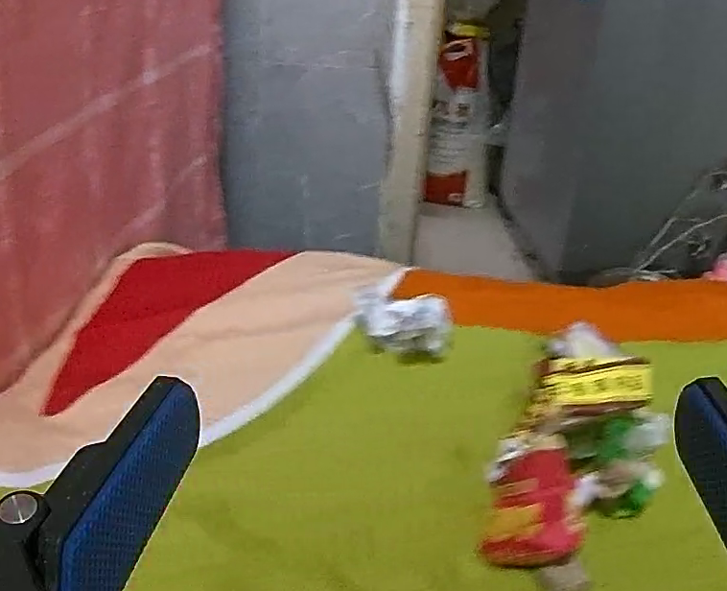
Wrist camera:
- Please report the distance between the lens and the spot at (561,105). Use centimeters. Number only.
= 115.0
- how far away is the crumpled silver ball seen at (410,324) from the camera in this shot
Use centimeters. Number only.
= 30.2
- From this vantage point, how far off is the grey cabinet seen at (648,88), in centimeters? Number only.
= 99.4
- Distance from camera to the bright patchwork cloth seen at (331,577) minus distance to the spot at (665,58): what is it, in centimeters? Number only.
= -76.5
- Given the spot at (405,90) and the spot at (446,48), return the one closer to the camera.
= spot at (405,90)
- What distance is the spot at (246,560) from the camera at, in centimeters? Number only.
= 19.5
